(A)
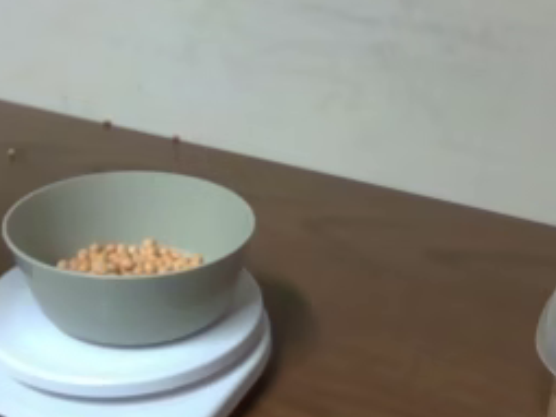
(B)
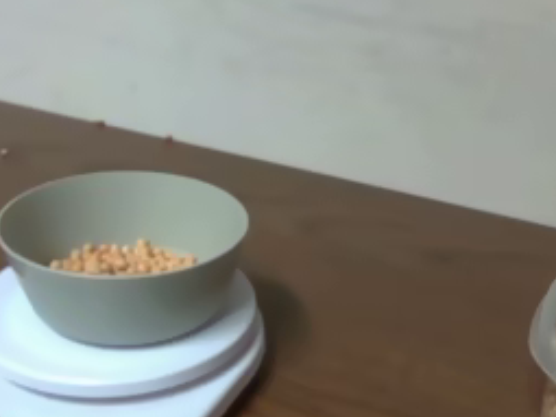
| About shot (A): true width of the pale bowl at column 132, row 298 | 0.097 metres |
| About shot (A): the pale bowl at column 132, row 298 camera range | 0.308 metres |
